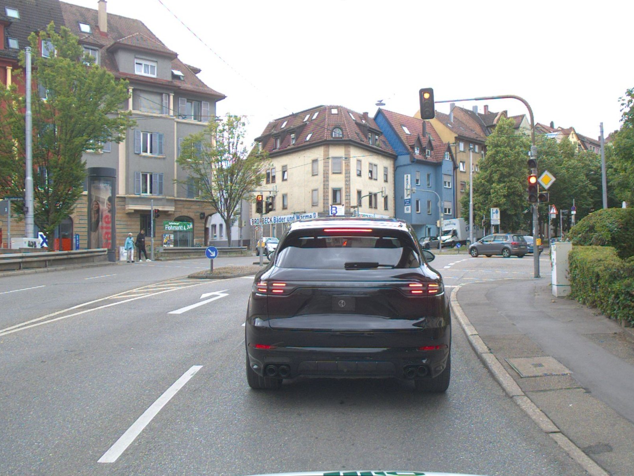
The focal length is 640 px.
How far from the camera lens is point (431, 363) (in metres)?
5.47

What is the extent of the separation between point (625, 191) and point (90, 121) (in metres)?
21.9

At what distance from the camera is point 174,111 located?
56.2 m

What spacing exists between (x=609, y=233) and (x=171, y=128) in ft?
149

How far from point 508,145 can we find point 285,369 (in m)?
63.2

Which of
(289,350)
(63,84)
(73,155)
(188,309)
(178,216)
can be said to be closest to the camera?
(289,350)

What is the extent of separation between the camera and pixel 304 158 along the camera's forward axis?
72.1 meters

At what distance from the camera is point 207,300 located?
14390 mm

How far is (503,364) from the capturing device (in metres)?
7.13

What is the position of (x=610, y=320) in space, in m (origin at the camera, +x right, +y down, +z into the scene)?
(4.38, 1.17, 9.39)

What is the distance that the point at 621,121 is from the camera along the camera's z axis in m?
15.9

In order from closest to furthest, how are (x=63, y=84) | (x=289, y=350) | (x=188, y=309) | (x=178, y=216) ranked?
1. (x=289, y=350)
2. (x=188, y=309)
3. (x=63, y=84)
4. (x=178, y=216)

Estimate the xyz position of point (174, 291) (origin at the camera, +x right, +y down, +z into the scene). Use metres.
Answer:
(-3.59, 1.28, 16.33)

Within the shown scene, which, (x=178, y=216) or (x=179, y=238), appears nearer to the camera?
(x=179, y=238)

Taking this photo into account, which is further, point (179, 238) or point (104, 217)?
point (179, 238)

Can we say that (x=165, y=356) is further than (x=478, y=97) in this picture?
No

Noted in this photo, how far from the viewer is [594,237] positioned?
15.3 metres

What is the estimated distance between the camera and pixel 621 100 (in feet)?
51.9

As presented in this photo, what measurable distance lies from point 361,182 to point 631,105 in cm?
5581

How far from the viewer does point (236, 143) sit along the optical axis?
50.5 metres

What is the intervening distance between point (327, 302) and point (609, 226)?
12.2 m

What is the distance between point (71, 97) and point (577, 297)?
23.1 metres

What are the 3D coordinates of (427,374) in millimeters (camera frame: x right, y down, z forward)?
(963, 1129, 5528)
